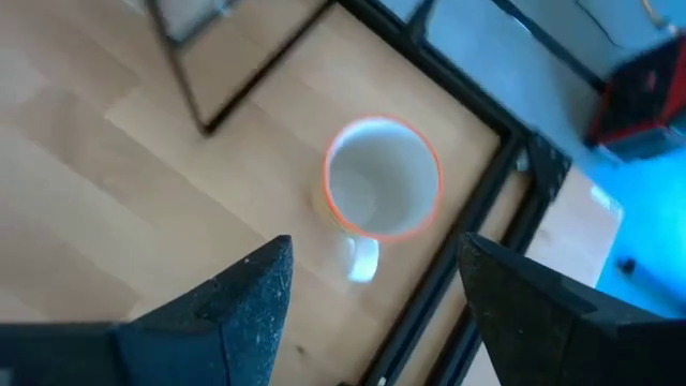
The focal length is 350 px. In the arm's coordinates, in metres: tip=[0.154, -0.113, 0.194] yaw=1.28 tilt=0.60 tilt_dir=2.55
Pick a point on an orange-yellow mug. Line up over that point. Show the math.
Orange-yellow mug: pixel (383, 176)
Spot straight below the gripper: (307, 262)
Gap right in the picture ≈ 0.058 m
Gap up in the picture ≈ 0.072 m
Picture right, in the arm's axes = (cos(yaw), sin(yaw)) = (cos(1.28), sin(1.28)) = (0.287, 0.958)
Picture up, in the arm's axes = (-sin(yaw), cos(yaw)) = (-0.958, 0.287)
Move = gap right × picture right + gap up × picture up = 0.058 × (0.287, 0.958) + 0.072 × (-0.958, 0.287) = (-0.052, 0.076) m
Target = tip + move = (0.154, -0.113) + (-0.052, 0.076) = (0.102, -0.037) m
Distance to move = √((-0.052)² + 0.076²) = 0.092 m
Lined up already (within 0.02 m)? 0.092 ≥ 0.02, so no
